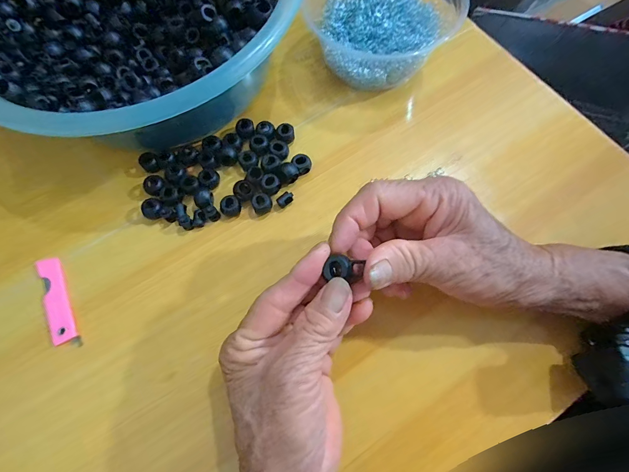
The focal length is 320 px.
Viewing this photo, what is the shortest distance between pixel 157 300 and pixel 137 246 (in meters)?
0.05

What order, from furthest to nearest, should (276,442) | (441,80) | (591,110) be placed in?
(591,110), (441,80), (276,442)

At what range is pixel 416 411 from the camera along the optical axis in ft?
0.71

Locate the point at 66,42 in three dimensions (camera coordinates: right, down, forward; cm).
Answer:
(-21.5, -16.8, 27.4)

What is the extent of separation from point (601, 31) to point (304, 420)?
0.73 meters

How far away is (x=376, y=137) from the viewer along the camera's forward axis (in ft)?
0.95

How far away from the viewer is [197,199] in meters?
0.26

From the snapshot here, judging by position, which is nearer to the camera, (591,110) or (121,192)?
(121,192)

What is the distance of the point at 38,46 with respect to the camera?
0.27 m

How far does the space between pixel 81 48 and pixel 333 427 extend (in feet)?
1.18

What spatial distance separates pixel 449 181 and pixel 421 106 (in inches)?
6.05

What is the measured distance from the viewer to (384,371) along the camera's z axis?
22.6cm

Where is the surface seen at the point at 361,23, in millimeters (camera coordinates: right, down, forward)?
(44, -197, 293)

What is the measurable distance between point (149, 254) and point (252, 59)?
170 mm

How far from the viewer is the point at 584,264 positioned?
0.19 m

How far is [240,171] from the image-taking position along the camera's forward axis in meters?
0.28

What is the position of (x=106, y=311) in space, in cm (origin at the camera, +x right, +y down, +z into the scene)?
(-15.8, 5.8, 24.1)

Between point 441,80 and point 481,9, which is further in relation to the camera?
point 481,9

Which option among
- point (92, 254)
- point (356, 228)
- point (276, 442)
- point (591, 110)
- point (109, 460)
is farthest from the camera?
point (591, 110)

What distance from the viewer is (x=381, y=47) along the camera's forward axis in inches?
11.19

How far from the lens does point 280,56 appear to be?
322mm

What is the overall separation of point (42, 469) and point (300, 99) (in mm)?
380

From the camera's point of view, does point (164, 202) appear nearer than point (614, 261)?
No
